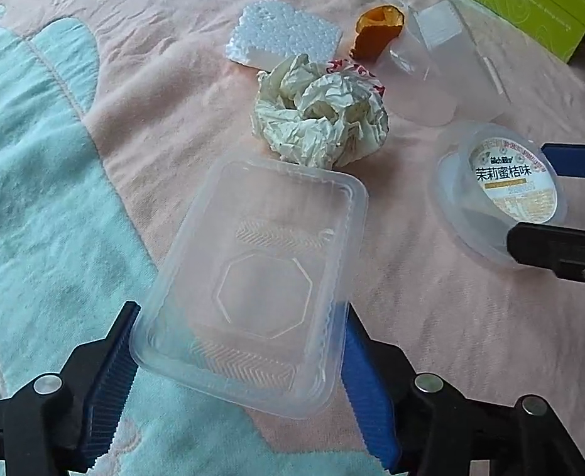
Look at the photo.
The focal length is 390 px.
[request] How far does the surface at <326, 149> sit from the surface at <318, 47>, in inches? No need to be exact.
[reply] 4in
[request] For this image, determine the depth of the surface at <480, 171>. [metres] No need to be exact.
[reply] 0.18m
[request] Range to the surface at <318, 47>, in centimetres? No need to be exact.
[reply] 21cm
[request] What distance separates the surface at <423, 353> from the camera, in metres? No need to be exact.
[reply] 0.16m
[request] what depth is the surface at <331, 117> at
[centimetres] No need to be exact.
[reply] 16cm
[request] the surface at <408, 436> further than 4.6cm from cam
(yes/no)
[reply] yes
